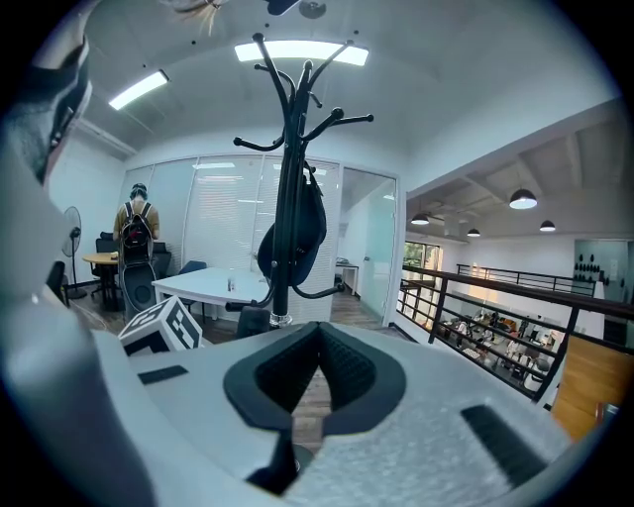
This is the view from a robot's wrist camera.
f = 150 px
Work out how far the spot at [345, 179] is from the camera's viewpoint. It's roughly 2.25 m from the lens.
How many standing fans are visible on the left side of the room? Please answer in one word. One
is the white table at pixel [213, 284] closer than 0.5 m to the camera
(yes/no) no
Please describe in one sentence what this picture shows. The picture shows a wide-angle view of an upper-level office area, with a dark stand holding a bag in front of a gripper, tables and a person in the background, and a railing overlooking a lower floor.
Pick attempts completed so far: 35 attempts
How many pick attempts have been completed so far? A total of 35 pick attempts have been completed so far.
